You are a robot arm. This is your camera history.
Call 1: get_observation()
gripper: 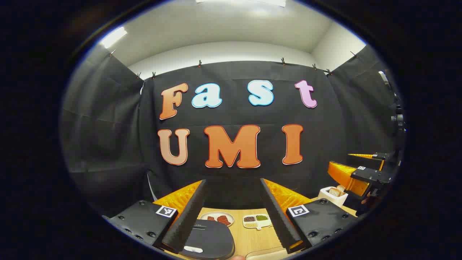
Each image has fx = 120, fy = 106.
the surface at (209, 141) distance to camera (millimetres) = 741
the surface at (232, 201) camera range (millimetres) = 684
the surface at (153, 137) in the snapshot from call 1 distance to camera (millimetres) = 867
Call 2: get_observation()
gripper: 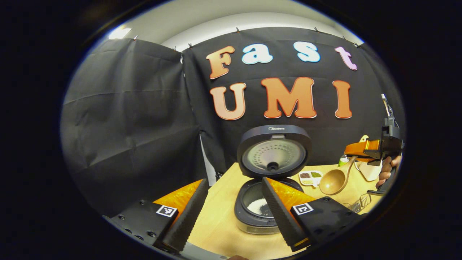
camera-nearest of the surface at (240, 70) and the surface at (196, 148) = surface at (240, 70)
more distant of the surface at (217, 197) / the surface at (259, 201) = surface at (217, 197)
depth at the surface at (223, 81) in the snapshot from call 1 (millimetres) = 823
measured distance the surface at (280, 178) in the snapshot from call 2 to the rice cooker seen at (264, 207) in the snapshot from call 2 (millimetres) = 142
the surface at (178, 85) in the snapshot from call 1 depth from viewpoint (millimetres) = 876
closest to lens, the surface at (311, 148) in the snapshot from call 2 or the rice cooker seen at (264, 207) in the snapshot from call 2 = surface at (311, 148) in the snapshot from call 2
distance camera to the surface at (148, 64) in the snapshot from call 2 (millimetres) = 561
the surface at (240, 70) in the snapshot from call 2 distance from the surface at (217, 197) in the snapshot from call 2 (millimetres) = 972
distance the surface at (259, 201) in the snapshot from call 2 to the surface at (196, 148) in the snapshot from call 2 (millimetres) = 854
